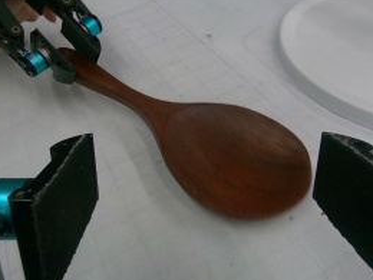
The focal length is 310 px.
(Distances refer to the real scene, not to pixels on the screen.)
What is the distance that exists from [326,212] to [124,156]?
0.141 metres

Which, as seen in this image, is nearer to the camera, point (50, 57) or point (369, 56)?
point (50, 57)

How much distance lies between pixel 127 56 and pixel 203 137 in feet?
0.468

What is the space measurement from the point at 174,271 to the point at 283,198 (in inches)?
2.73

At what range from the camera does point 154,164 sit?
204 mm

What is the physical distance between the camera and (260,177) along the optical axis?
176 mm

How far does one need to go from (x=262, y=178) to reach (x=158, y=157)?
2.74 inches

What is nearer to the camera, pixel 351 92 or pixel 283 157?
pixel 283 157

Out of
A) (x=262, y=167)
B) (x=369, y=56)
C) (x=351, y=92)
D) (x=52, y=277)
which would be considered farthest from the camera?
(x=369, y=56)

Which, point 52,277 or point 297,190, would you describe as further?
point 297,190

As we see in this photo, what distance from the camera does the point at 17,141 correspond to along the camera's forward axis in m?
0.229

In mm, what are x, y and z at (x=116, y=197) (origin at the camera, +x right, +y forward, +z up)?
(-43, 190, -35)

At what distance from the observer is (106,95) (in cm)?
23.7

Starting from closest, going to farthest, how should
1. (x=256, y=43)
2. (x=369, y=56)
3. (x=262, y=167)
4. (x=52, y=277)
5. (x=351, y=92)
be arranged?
(x=52, y=277)
(x=262, y=167)
(x=351, y=92)
(x=369, y=56)
(x=256, y=43)

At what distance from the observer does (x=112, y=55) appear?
0.295 metres

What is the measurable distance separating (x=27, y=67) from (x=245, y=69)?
0.167 metres

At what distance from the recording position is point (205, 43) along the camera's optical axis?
0.960 ft

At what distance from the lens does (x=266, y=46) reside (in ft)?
0.919

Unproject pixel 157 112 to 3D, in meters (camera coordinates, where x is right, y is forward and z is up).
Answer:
(-0.020, 0.205, 0.018)

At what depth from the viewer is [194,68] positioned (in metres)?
0.269

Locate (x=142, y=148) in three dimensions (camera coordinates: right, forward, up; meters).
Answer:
(-0.030, 0.214, -0.006)

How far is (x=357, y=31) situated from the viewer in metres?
0.266
